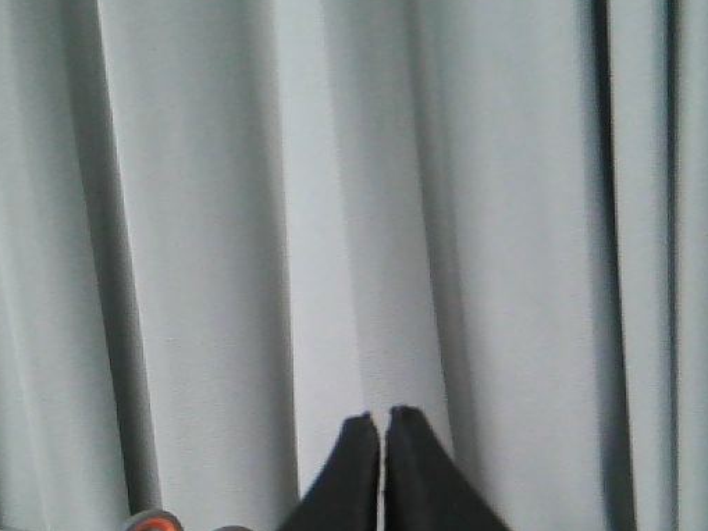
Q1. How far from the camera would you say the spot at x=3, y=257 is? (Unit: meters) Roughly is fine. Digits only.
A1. 0.52

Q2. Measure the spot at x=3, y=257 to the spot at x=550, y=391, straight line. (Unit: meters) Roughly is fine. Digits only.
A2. 0.40

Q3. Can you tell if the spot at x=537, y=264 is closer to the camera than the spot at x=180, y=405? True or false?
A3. True.

